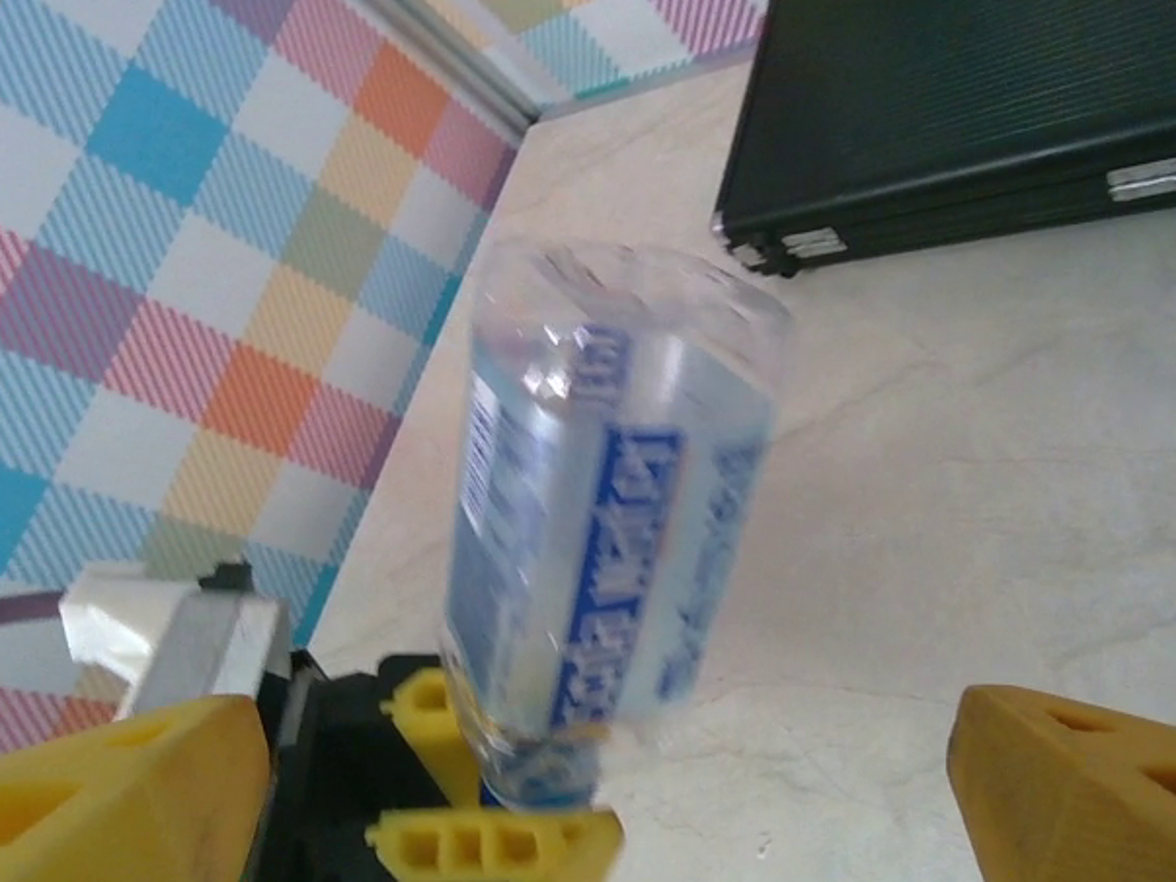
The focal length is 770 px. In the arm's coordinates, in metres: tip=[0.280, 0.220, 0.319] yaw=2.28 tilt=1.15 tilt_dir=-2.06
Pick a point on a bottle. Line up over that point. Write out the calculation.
Bottle: at (603, 539)
Going straight down, the gripper lands at: (1104, 857)
Offset right in the picture ≈ -0.024 m
Offset up in the picture ≈ 0.043 m
Picture right, in the arm's axes = (cos(yaw), sin(yaw)) = (cos(2.28), sin(2.28)) = (-0.651, 0.759)
Picture up, in the arm's axes = (-sin(yaw), cos(yaw)) = (-0.759, -0.651)
Move = offset right × picture right + offset up × picture up = -0.024 × (-0.651, 0.759) + 0.043 × (-0.759, -0.651) = (-0.017, -0.046) m
New position = tip + move = (0.280, 0.220) + (-0.017, -0.046) = (0.263, 0.174) m
Length of the move = √((-0.017)² + (-0.046)²) = 0.049 m
Lined up before moving (within 0.02 m)? 0.049 ≥ 0.02, so no
